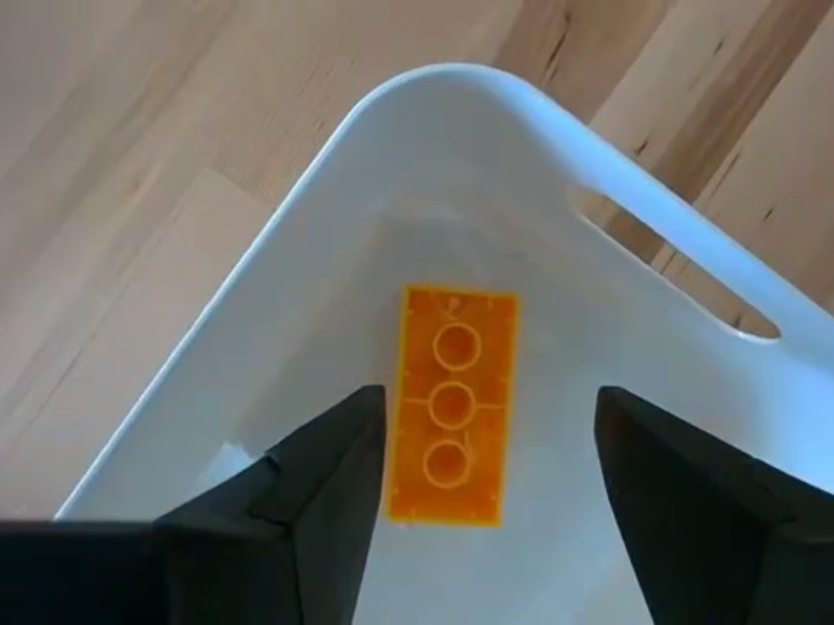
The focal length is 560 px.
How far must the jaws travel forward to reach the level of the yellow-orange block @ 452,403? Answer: 1.2 inches
